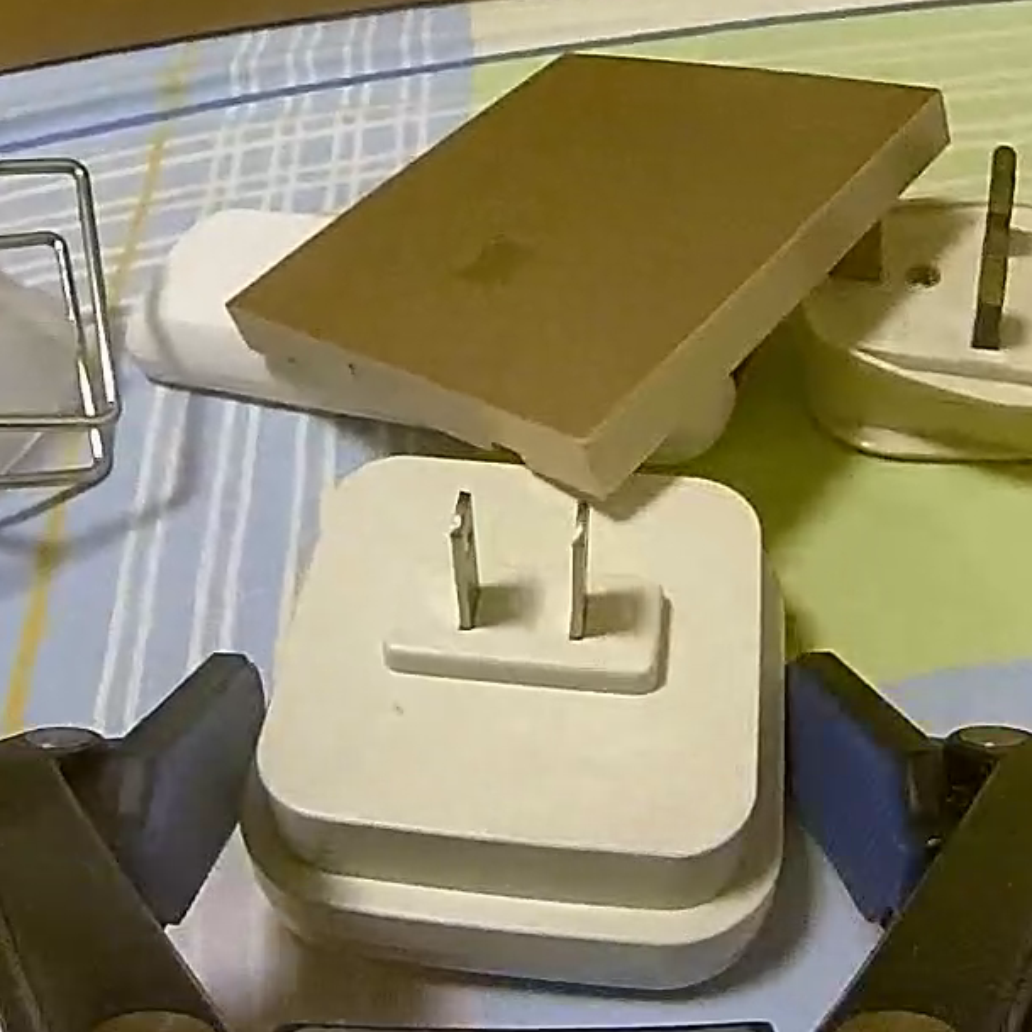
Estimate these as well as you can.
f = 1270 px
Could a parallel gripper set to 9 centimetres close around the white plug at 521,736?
yes
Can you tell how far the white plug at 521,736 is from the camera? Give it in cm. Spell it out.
twelve centimetres
